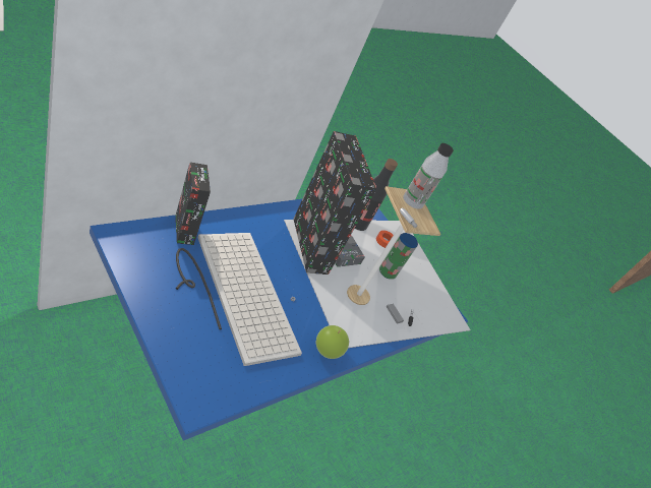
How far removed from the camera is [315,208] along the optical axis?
4.482ft

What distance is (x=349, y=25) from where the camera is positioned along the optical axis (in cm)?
156.4

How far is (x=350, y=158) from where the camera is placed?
4.128 feet

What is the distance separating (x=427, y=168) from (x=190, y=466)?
1109 mm

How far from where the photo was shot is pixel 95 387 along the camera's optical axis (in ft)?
5.529

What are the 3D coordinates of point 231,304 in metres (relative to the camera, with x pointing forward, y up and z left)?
(1.212, -0.131, 0.203)

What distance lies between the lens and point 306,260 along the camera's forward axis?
4.550 feet

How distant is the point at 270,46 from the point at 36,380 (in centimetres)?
115.0

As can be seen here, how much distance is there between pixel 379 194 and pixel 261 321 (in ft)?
1.639

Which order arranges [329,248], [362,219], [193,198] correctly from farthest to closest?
[362,219] → [329,248] → [193,198]

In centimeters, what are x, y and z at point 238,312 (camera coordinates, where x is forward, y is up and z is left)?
(120.8, -14.8, 18.7)

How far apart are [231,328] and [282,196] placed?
0.896m

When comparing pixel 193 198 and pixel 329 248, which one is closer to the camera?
pixel 193 198

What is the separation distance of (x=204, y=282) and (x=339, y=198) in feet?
1.149

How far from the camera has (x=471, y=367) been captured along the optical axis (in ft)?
7.540

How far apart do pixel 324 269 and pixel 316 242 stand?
86 mm

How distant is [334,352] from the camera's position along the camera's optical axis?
1.186m

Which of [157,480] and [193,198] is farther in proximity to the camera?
[157,480]

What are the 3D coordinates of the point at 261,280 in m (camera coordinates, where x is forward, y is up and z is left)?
(1.293, -0.084, 0.146)

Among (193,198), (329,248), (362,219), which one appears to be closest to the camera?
(193,198)

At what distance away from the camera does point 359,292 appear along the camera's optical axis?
1.375 metres

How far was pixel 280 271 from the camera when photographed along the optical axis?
1356 mm
